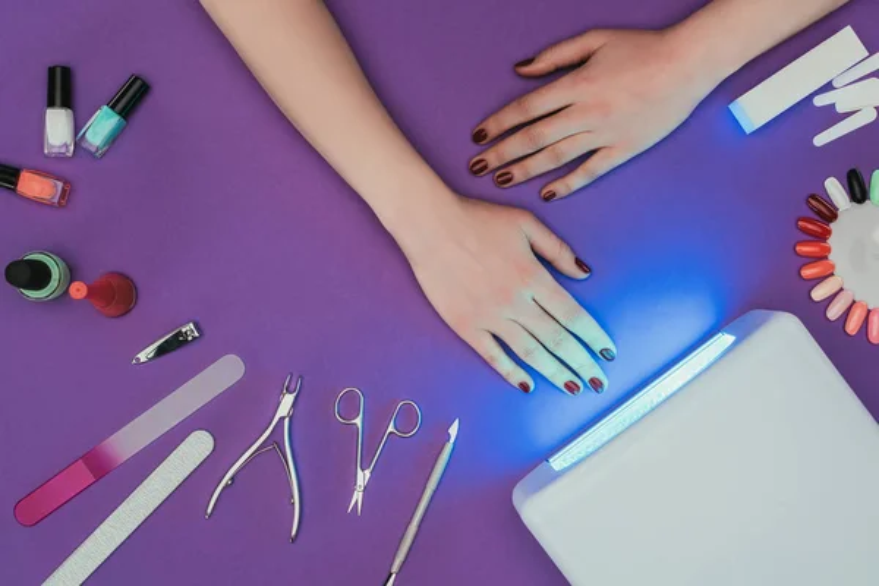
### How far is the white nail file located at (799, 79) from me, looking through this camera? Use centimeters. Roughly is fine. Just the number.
76

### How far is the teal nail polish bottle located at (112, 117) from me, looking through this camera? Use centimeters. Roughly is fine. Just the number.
76

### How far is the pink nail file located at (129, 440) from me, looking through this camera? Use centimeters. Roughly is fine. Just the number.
76

